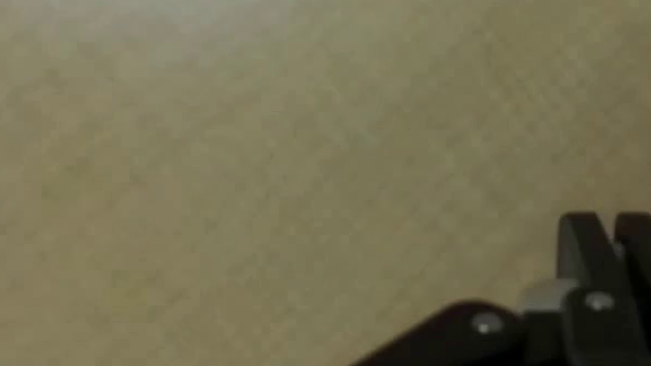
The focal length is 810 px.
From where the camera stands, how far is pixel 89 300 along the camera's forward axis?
0.612 ft

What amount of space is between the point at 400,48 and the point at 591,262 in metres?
0.067

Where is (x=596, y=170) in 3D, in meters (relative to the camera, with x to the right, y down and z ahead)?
(0.059, -0.003, 0.171)

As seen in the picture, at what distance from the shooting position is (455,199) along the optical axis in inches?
6.90

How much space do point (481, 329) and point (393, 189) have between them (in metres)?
0.065

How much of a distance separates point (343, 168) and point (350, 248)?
18 millimetres

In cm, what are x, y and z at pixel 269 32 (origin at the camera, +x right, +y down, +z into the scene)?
(-1.2, -3.3, 18.5)

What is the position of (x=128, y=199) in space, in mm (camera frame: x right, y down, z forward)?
(-42, 4, 187)

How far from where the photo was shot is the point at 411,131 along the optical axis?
17.8 cm

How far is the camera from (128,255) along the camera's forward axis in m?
0.186

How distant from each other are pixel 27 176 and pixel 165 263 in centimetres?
3.6

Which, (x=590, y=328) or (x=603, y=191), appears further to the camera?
(x=603, y=191)

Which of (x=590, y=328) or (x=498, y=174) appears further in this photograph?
(x=498, y=174)

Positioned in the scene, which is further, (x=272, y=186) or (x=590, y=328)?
(x=272, y=186)

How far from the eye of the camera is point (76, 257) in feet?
0.616

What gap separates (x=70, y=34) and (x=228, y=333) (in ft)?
0.246

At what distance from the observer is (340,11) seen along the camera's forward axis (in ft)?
0.598

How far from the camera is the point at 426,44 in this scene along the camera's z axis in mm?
179

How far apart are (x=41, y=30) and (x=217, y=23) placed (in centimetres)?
3.9

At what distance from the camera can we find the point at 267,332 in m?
0.180

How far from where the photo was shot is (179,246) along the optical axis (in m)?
0.184
